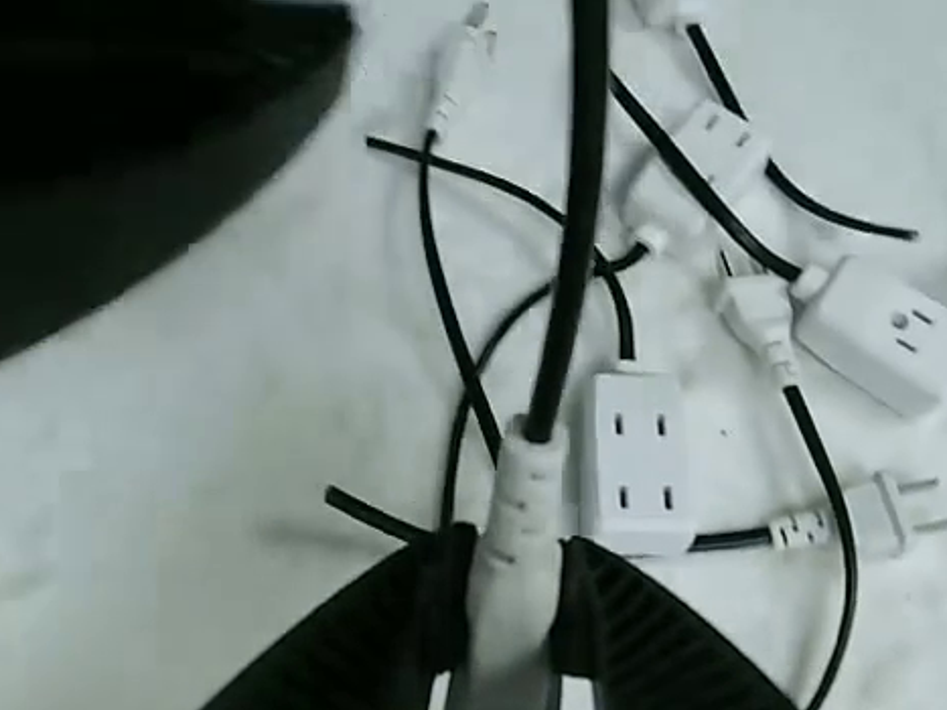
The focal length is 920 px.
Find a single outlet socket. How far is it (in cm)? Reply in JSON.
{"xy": [891, 339], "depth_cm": 27.3}
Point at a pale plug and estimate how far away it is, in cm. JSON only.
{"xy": [501, 652], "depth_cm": 12.3}
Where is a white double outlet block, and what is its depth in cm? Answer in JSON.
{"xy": [637, 461], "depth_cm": 25.2}
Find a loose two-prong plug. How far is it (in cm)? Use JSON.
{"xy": [881, 510], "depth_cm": 26.0}
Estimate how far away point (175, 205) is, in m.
0.106
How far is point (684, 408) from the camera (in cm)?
28.0
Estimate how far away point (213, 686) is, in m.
0.235
